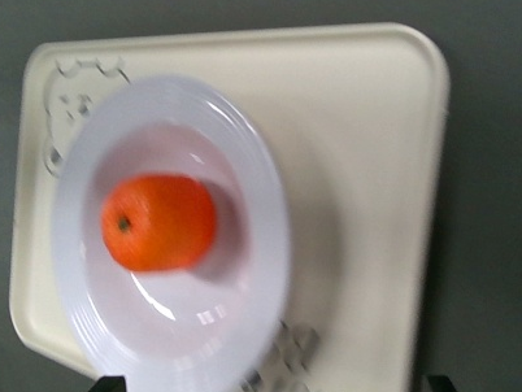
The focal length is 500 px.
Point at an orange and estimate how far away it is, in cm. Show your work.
Position in the image: (157, 217)
Edges: (101, 222), (216, 222)
Size in the image = 216 - 101 = 115 px
Physical size ~ 7.3 cm
Depth = focal length * physical size / size in the image = 500 * 7.3 / 115 = 31.7 cm
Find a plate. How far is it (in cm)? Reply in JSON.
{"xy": [186, 334], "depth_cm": 36.5}
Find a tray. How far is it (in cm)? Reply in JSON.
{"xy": [344, 103], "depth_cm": 30.1}
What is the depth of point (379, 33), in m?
0.286
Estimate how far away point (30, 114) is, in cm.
46.0
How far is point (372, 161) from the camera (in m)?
0.292
